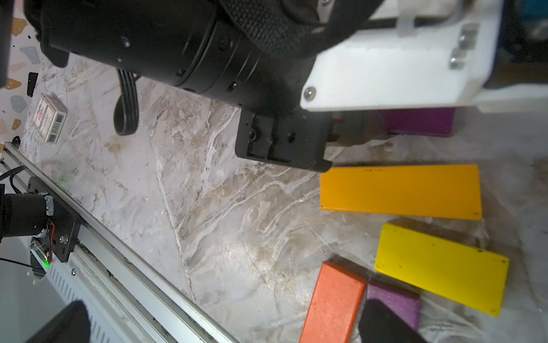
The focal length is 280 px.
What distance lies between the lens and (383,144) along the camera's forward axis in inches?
8.67

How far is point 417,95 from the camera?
10.2 centimetres

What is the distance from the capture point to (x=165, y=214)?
306 mm

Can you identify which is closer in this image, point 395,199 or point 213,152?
point 395,199

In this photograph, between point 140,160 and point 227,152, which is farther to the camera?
point 140,160

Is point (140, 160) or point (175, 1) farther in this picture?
point (140, 160)

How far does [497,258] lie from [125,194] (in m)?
0.355

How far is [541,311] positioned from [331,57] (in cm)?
17.4

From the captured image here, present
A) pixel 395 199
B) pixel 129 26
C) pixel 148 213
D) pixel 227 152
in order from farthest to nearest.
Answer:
pixel 148 213 > pixel 227 152 > pixel 395 199 > pixel 129 26

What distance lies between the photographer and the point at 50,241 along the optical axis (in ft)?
1.292

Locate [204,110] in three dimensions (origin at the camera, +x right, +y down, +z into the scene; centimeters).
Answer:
(-7.8, -6.2, 29.6)

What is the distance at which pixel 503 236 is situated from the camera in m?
0.190

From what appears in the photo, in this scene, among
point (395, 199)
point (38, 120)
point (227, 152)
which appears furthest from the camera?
point (38, 120)

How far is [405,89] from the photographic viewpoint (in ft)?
0.340

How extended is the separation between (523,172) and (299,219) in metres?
0.137

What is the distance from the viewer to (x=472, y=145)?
0.199 metres

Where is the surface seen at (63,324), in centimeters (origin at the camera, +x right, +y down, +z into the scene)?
(-6.2, 4.2, 7.5)

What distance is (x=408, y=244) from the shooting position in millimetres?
197

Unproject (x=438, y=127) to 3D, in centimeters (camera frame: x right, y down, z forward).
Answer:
(10.1, -2.7, 19.6)

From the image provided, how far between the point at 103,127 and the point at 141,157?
108mm

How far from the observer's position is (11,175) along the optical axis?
16.69 inches

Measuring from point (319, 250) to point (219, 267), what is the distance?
0.098m

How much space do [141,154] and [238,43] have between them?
0.285 meters
